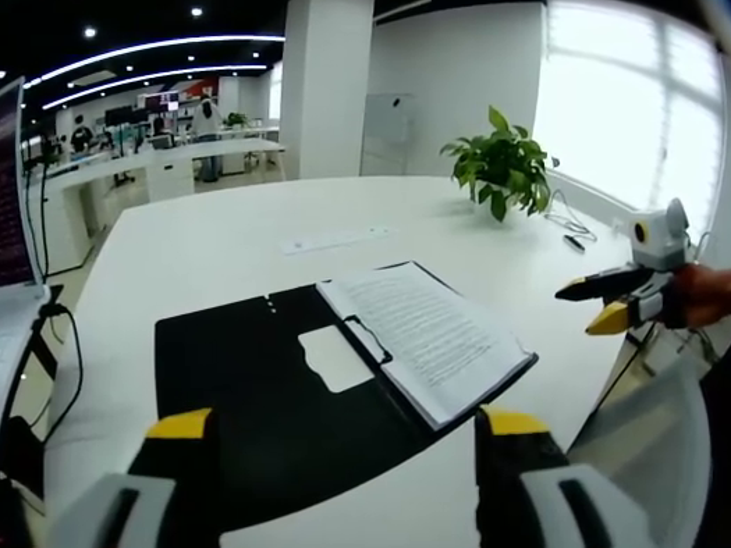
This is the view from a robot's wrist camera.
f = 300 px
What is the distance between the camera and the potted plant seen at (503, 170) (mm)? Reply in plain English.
The potted plant seen at (503, 170) has a depth from the camera of 820 millimetres.
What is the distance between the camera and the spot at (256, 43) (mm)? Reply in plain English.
The spot at (256, 43) has a depth from the camera of 4667 millimetres.
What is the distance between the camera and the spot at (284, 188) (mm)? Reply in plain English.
The spot at (284, 188) has a depth from the camera of 1022 millimetres.
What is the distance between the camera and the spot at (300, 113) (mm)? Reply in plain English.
The spot at (300, 113) has a depth from the camera of 2516 millimetres.
